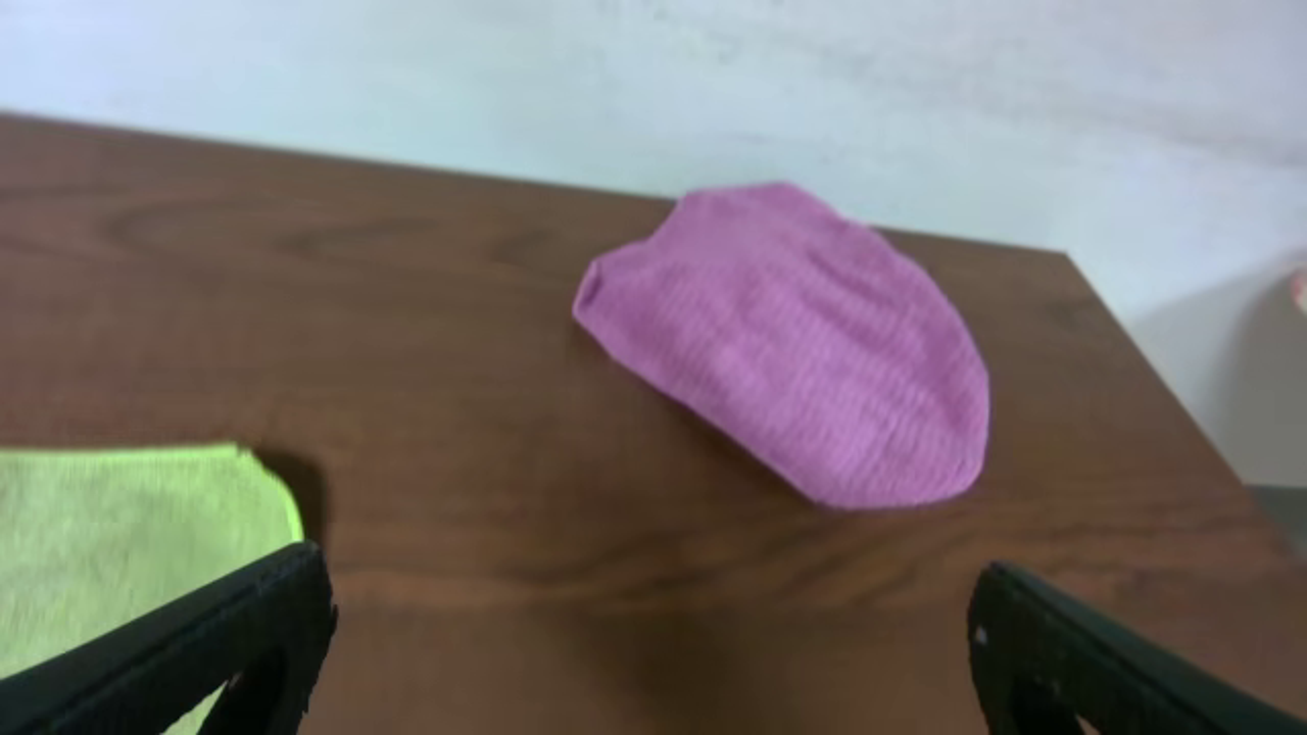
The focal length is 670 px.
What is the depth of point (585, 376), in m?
0.419
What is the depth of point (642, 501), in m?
0.370
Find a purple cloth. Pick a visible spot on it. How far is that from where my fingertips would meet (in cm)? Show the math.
Where the fingertips would meet: at (646, 608), depth ~ 9.5 cm
Purple cloth: at (764, 309), depth ~ 42.4 cm
Forward = object depth - fingertip depth = 42.4 - 9.5 = 32.9 cm
Right of the fingertips ~ 7.5 cm
Down from the fingertips ~ -7.0 cm
Straight-line distance = sqrt(forward**2 + right**2 + down**2) = sqrt(32.9**2 + 7.5**2 + (-7.0)**2) = 34.5 cm
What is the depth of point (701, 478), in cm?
38.8
